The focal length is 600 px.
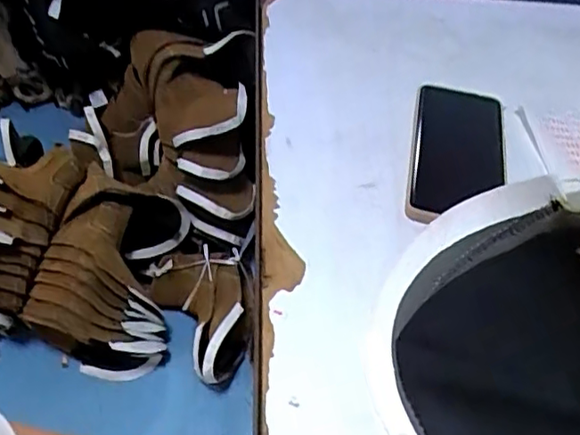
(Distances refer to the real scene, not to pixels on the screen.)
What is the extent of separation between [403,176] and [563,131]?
184mm

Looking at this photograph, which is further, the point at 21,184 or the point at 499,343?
the point at 21,184

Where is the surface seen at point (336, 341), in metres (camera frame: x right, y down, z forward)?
(0.029, 0.078, 0.379)

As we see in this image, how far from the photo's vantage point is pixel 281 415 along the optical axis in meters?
0.344

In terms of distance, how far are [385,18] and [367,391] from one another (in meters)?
0.514

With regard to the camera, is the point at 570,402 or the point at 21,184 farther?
the point at 21,184

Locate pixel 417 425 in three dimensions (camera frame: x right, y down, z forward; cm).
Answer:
(7.2, 11.8, 34.1)

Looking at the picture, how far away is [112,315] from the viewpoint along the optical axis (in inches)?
44.34

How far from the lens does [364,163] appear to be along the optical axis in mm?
488

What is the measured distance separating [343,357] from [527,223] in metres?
0.134

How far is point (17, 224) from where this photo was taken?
107.3cm

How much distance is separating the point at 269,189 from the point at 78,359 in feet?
2.919

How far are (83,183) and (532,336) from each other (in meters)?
1.022

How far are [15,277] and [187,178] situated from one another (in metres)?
0.379

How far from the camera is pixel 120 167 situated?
1401mm

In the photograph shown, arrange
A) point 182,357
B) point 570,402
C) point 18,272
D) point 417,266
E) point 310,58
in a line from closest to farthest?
point 570,402 → point 417,266 → point 310,58 → point 18,272 → point 182,357

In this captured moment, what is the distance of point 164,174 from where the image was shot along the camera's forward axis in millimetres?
1304

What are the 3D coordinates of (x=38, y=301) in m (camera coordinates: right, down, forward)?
(-0.450, 0.151, 1.082)

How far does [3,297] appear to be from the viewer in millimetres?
1043

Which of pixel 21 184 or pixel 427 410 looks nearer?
pixel 427 410

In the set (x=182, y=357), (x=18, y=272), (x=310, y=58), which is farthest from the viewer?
(x=182, y=357)

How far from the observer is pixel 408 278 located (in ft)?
1.266

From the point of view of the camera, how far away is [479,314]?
0.344m
